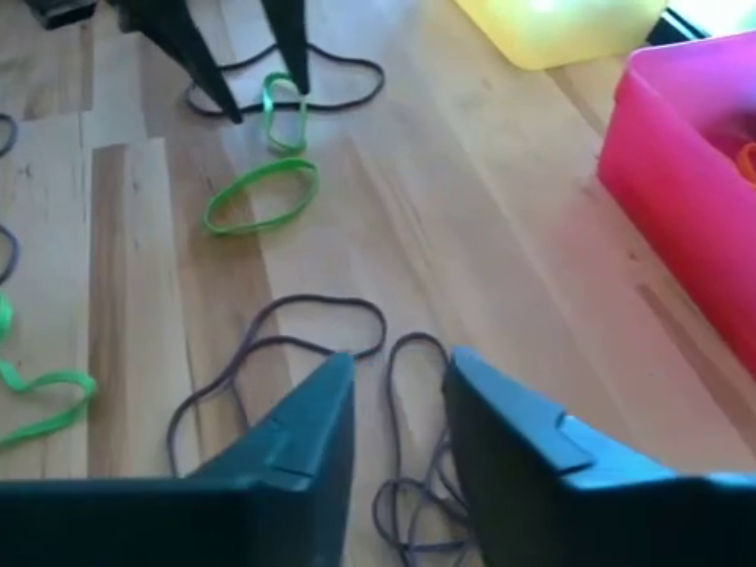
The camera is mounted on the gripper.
the pink basket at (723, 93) vertical offset from gripper line, gripper frame: up 5.5 cm
side offset from the gripper to the pink basket: right 20.4 cm
